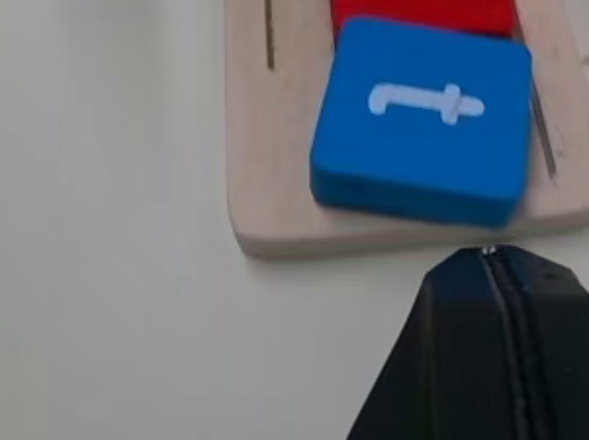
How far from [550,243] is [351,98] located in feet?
0.120

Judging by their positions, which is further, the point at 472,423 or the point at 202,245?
the point at 202,245

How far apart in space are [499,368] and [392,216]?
46 millimetres

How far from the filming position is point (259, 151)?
11.6 cm

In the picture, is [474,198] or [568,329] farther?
[474,198]

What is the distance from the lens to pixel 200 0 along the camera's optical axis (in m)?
0.136

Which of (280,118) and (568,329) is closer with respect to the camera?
(568,329)

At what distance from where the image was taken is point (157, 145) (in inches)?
4.87

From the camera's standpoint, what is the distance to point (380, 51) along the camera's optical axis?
0.369 ft

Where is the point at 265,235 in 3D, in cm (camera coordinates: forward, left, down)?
(11.0, 0.4, 0.2)

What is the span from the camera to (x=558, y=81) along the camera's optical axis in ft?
0.393

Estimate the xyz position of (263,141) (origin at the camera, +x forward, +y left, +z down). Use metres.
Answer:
(0.116, 0.004, -0.012)

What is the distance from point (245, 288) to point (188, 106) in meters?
0.033

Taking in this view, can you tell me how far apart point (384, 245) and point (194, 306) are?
0.028 meters

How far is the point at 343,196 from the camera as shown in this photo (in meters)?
0.107

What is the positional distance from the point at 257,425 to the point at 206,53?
0.204 feet

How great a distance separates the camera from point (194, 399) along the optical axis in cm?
10.5

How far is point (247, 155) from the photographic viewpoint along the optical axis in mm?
116

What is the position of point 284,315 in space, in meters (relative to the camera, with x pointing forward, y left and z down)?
(0.110, 0.001, 0.013)

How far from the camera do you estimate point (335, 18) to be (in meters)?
0.119
